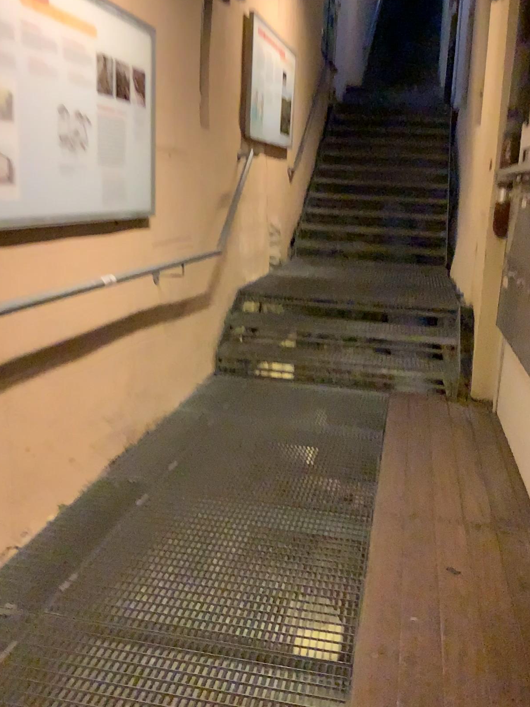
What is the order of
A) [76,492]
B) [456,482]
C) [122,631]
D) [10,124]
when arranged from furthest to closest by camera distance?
[456,482] → [76,492] → [10,124] → [122,631]

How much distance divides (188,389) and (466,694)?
2.71 meters

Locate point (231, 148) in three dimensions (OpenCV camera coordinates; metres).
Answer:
(-0.23, -1.43, 4.84)

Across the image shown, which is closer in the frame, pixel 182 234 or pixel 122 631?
pixel 122 631

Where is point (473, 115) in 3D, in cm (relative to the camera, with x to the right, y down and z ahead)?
(128, -146, 422)

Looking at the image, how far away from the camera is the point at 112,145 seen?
307 centimetres

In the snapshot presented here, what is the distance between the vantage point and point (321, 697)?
6.10ft

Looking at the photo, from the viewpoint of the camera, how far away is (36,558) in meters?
2.44

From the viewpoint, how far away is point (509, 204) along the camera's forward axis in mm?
3969

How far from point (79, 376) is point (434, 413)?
2.18 metres

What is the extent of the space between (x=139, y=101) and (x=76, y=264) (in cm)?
100

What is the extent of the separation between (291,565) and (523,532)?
0.96 meters

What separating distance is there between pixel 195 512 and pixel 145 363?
3.50 ft

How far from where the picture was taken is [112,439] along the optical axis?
3308 mm

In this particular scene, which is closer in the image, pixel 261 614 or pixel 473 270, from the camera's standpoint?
pixel 261 614

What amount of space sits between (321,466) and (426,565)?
933mm

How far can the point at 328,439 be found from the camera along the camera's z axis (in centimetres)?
370

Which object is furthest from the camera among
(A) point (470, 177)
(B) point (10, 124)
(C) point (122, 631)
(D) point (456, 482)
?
(A) point (470, 177)

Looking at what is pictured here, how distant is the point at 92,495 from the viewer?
2921 millimetres

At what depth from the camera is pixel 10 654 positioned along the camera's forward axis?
1.97 metres

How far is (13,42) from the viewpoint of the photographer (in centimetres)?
226

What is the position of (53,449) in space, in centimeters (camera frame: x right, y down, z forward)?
(-82, 37, 275)
